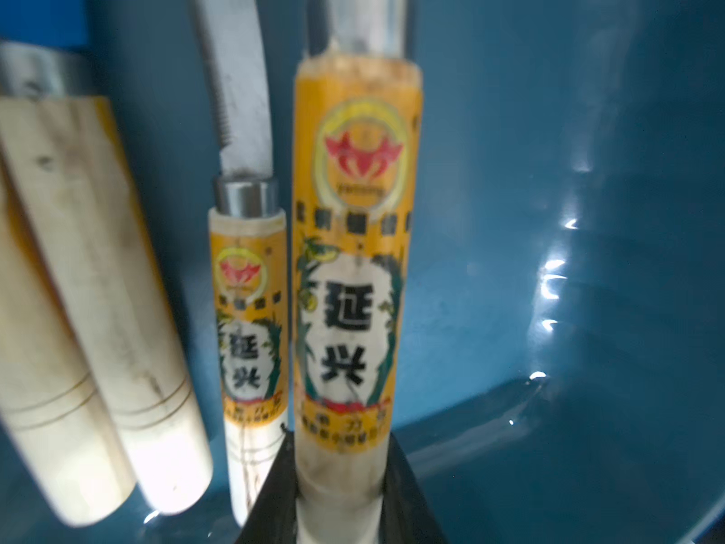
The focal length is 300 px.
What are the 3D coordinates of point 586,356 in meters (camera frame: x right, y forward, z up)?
(0.106, 0.154, -0.037)

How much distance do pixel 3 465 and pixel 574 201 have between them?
8.61 inches

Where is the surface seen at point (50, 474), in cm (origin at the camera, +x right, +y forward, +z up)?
(-9.8, 8.8, -5.9)

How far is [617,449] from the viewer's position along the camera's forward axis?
147 mm

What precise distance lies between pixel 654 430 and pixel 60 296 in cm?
21.6

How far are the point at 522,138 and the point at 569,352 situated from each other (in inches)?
4.08

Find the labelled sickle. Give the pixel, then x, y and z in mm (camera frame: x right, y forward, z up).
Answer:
[355,263], at (-1, 50, 1)

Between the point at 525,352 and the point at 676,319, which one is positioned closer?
the point at 676,319

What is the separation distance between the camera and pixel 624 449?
14.5cm

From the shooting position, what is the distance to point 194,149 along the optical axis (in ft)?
0.272

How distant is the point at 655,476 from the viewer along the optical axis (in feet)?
0.444

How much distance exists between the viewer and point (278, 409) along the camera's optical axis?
0.105 m

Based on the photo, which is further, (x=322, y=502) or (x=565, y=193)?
(x=565, y=193)

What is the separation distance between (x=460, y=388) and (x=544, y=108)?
0.400 feet

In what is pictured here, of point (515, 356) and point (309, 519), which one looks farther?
point (515, 356)

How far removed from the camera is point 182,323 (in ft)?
0.330

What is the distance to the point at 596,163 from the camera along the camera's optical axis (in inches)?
4.93

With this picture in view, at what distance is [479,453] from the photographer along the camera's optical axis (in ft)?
0.547
